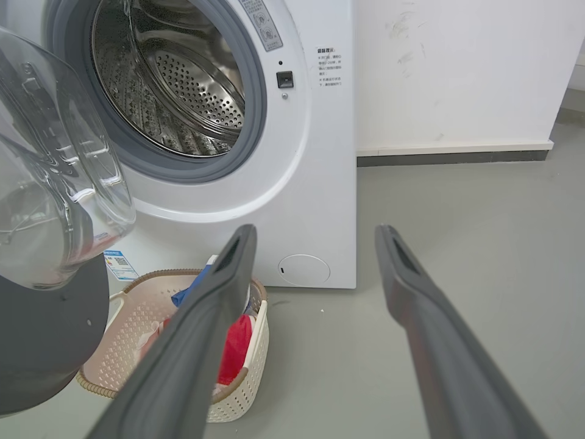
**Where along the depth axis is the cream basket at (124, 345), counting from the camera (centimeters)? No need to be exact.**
59 centimeters

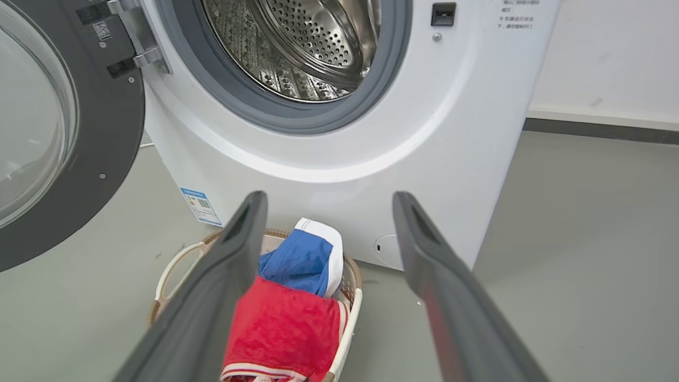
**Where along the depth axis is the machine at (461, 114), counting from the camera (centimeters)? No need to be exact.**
36 centimeters

